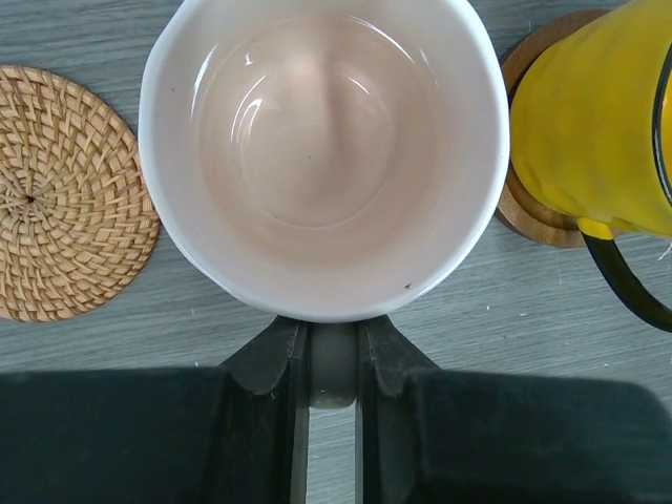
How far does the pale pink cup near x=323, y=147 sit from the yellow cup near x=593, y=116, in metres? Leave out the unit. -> 0.086
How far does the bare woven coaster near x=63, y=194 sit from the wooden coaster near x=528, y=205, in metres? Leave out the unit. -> 0.211
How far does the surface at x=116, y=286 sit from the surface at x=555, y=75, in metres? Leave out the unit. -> 0.200
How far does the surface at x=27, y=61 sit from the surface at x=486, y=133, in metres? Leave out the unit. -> 0.181
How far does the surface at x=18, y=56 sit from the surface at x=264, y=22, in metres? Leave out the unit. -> 0.126
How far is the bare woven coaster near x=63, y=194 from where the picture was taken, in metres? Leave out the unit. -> 0.173
